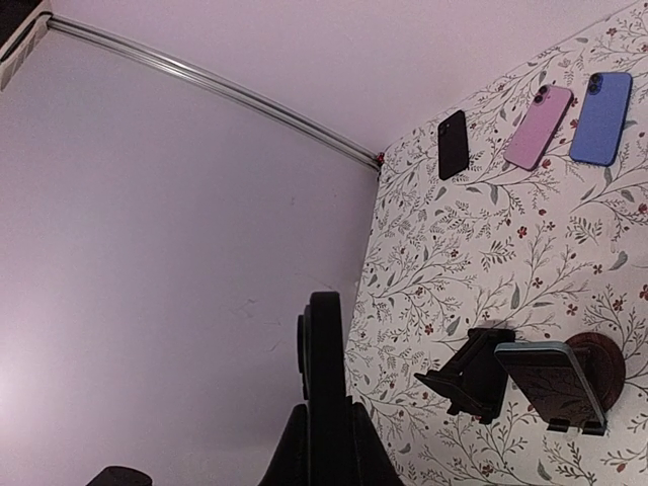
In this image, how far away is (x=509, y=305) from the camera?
39.6 centimetres

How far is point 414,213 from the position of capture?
65.6 centimetres

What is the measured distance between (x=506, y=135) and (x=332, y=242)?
0.467 meters

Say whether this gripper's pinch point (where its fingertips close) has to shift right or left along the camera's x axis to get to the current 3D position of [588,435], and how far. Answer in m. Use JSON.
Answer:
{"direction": "right", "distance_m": 0.265}

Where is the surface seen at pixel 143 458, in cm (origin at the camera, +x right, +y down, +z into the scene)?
(-36.5, 43.6, 53.0)

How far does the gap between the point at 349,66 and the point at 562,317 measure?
1.893ft

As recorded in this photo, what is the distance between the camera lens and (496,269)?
0.437m

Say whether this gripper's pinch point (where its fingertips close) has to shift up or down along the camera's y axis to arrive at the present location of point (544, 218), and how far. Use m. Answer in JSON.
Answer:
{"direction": "up", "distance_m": 0.082}

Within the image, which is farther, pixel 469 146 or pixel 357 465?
pixel 469 146

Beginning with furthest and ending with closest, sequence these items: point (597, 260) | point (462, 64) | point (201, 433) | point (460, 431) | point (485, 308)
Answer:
1. point (201, 433)
2. point (462, 64)
3. point (485, 308)
4. point (460, 431)
5. point (597, 260)

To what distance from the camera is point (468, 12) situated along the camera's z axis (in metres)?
0.441

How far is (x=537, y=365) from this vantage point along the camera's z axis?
0.742 feet

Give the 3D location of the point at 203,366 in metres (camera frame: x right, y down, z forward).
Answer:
(-0.245, 0.251, 0.631)

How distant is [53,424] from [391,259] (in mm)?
764

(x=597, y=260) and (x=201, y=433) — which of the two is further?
(x=201, y=433)

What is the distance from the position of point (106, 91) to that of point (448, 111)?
752 mm

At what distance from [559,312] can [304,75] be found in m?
0.643

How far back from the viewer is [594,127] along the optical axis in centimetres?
33.7

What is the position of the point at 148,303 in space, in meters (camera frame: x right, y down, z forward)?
(-0.344, 0.122, 0.604)

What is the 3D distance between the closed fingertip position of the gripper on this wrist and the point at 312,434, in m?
0.040

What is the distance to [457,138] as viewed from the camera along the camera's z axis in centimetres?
60.1

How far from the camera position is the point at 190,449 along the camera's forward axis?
58.0cm

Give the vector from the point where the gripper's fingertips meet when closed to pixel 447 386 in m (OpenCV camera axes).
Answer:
(0.130, 0.105, 0.241)

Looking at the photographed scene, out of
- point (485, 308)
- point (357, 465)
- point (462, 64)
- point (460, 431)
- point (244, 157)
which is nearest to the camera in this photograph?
point (357, 465)

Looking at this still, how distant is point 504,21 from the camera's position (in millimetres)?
431

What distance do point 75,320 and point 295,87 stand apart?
26.53 inches

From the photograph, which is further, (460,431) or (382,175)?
(382,175)
